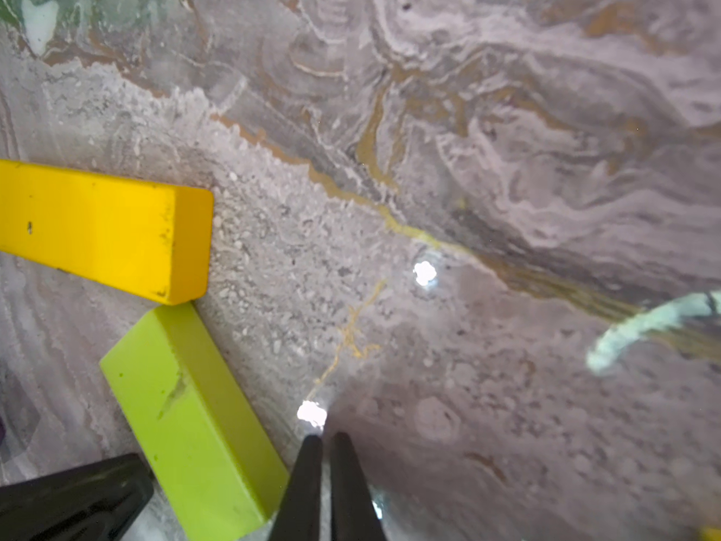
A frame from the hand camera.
[request] Distance of the lime block seen at (195, 425) from the lens? Reply in plain English.
[reply] That's 0.096 m.
[request] Where along the depth axis is pixel (567, 42), counting from the camera? Reply in plain English.
[reply] It's about 0.073 m away.
[request] nearer the camera? pixel (421, 477) or pixel (133, 454)
Reply in plain English.
[reply] Pixel (421, 477), by the look of it.
[request] how far away is pixel (232, 253) from the camera in this shot
Reply in plain English.
[reply] It's 0.103 m away.
[request] How long would a straight line from pixel (210, 504) to the lime block seen at (195, 425) be? Reply in plain English.
[reply] Roughly 0.020 m in a straight line.
[request] What is the distance between the camera and pixel (210, 504)? Reply in plain English.
[reply] About 0.098 m from the camera.
[request] What depth would a depth sensor at the camera report for pixel (196, 237)? Reply in plain English.
[reply] I'd say 0.098 m.
